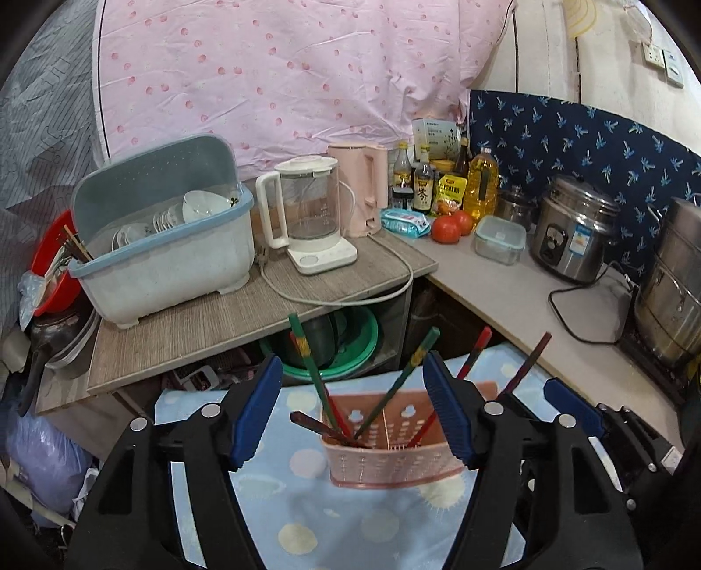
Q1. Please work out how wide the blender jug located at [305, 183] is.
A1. I'd estimate 17.3 cm.

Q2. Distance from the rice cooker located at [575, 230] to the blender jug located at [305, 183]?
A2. They're about 65.9 cm apart.

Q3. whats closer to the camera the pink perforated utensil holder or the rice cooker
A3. Closer: the pink perforated utensil holder

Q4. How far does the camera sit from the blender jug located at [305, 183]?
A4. Estimated at 51.3 cm.

